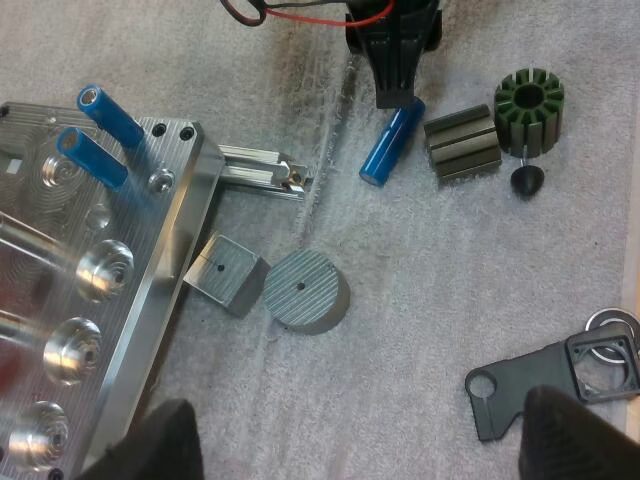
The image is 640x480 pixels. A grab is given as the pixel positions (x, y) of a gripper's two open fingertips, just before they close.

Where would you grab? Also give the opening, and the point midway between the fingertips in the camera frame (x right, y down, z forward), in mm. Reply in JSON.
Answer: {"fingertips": [[274, 337], [347, 256]], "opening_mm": 71, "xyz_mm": [-14, 30, 397]}

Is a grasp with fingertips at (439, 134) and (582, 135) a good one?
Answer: No

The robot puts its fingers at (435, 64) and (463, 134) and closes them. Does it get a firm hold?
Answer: No

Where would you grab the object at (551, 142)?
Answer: [[475, 96], [526, 179]]

